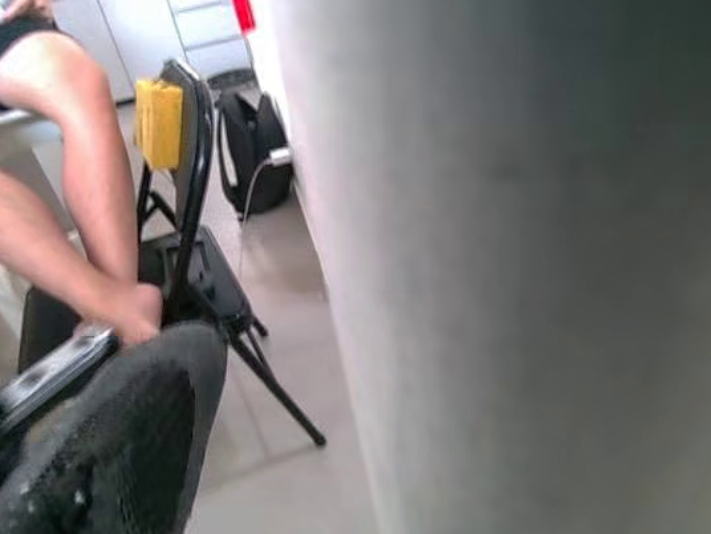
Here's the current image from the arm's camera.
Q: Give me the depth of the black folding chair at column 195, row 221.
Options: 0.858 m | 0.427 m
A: 0.858 m
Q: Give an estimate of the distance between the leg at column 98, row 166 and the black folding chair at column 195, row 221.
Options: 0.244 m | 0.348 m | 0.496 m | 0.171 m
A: 0.171 m
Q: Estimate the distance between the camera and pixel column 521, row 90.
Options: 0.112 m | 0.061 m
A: 0.112 m
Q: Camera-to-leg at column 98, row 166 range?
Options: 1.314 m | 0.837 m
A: 0.837 m
